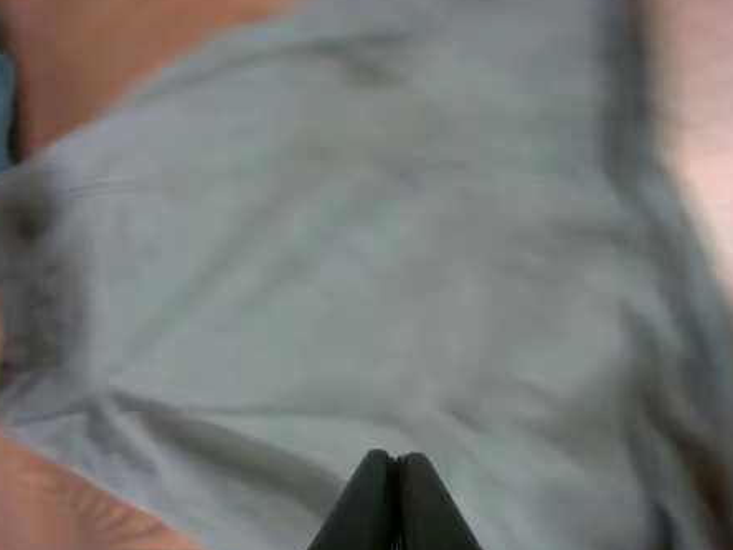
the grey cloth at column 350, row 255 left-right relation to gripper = left
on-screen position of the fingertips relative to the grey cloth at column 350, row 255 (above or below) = below
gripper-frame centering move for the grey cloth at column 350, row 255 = 22mm left / 24mm down
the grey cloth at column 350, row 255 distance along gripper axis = 170mm
